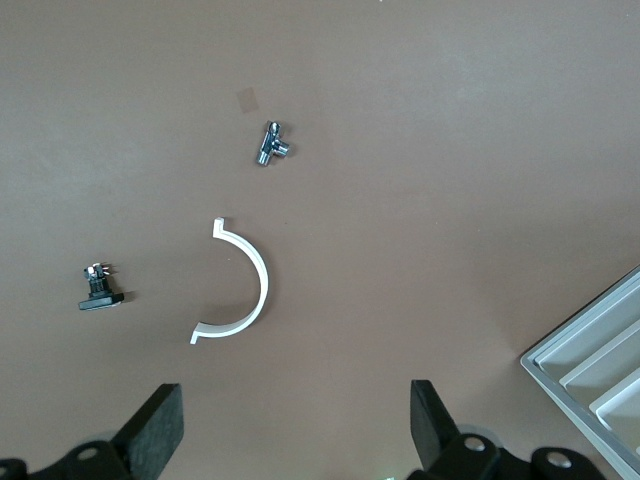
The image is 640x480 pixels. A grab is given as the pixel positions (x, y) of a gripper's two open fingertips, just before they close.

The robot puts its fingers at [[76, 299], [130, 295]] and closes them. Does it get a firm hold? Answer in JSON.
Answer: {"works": true}

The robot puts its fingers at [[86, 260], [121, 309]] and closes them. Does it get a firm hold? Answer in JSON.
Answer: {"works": true}

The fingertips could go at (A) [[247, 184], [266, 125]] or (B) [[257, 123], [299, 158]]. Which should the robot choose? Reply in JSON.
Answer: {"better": "B", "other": "finger_hits_object"}

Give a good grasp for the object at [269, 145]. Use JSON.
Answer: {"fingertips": [[257, 138], [295, 155]]}

